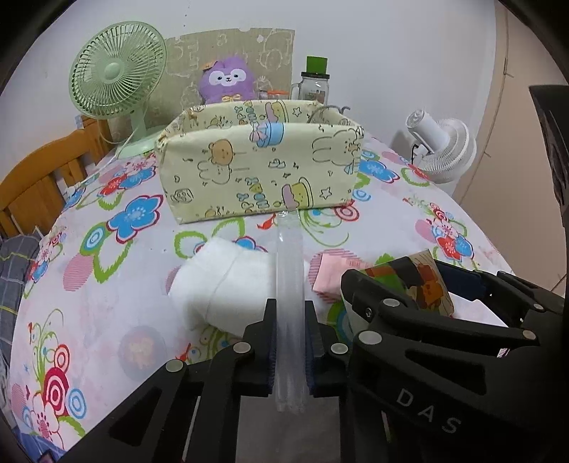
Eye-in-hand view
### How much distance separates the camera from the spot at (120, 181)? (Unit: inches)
11.5 in.

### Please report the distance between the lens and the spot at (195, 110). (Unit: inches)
9.6 in.

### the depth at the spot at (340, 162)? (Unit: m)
0.199 m.

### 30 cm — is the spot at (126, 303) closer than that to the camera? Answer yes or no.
Yes.

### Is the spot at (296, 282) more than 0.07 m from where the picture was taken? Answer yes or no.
Yes.

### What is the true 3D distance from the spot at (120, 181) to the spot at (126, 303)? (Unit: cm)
26.9 cm.

